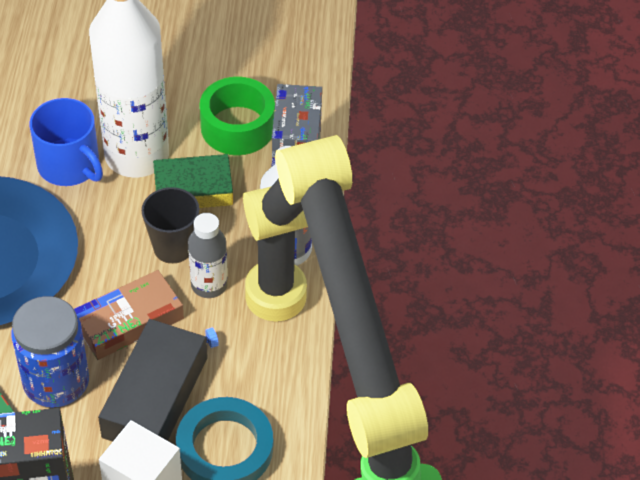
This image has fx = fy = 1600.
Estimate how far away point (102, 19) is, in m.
1.96
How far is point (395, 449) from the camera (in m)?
1.59
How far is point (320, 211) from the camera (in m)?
1.63
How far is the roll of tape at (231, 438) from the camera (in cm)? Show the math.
True size ≈ 11.3 cm
Opposite edges: (176, 438), (272, 438)
Size in the image = 272 − 176 = 96 px
Depth = focal length × true size ÷ size in the image = 1600 × 11.3 ÷ 96 = 188.3 cm
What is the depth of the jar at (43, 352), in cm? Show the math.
True size ≈ 7.9 cm
Opposite edges: (16, 357), (84, 346)
Size in the image = √((84 − 16)² + (357 − 346)²) = 69 px
Depth = focal length × true size ÷ size in the image = 1600 × 7.9 ÷ 69 = 183.2 cm
